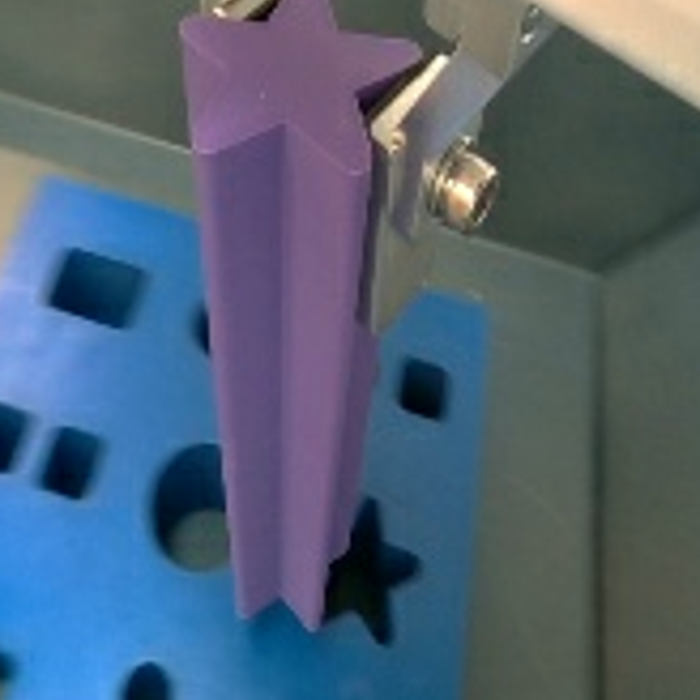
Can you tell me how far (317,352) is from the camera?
0.14 m

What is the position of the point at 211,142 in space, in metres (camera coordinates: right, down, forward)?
(-0.023, -0.026, 0.111)

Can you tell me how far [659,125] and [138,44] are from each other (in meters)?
0.29

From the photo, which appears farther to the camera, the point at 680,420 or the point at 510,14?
the point at 680,420

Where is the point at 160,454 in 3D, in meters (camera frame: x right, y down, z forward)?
(-0.080, 0.033, 0.272)

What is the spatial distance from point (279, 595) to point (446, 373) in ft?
0.41

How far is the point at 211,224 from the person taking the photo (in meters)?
0.12

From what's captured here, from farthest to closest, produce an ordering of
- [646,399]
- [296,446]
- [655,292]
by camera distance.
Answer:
[655,292] > [646,399] > [296,446]

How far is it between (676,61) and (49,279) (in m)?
0.29

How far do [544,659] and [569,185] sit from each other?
0.20 m

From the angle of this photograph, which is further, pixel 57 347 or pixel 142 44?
pixel 142 44

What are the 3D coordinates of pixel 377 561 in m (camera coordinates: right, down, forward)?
(0.011, 0.066, 0.279)

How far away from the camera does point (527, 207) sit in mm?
404

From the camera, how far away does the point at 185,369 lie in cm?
29.2

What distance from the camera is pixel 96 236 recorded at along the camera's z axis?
31.9 centimetres

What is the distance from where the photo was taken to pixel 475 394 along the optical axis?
1.013ft

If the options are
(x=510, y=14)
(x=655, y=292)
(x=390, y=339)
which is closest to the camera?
(x=510, y=14)

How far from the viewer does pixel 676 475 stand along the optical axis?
32.3 centimetres

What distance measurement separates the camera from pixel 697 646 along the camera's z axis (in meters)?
0.28

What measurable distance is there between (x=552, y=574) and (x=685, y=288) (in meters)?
0.14

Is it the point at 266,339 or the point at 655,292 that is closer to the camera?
the point at 266,339

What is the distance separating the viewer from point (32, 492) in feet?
0.84

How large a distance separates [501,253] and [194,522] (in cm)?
22.5
